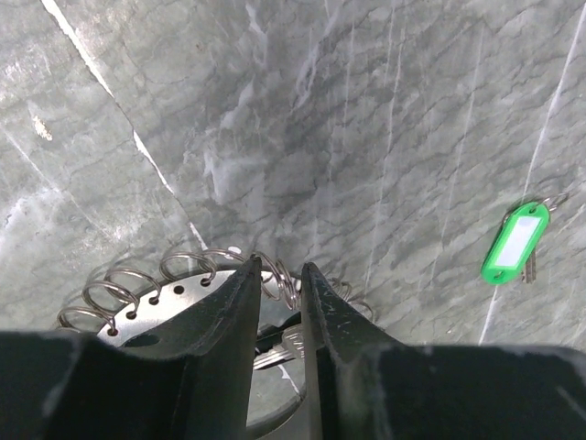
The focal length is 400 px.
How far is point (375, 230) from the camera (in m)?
0.179
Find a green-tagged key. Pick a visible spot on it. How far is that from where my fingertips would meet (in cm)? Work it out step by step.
Where the fingertips would meet: pixel (280, 269), depth ≈ 14.9 cm
Green-tagged key: pixel (525, 225), depth ≈ 19.1 cm
Forward = object depth − fingertip depth = 19.1 − 14.9 = 4.2 cm
Right of the fingertips ≈ 11.7 cm
Down from the fingertips ≈ -1.6 cm
Distance = √(forward² + right² + down²) = √(4.2² + 11.7² + (-1.6)²) = 12.5 cm
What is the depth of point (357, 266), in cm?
18.7
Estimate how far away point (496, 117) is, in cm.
16.5
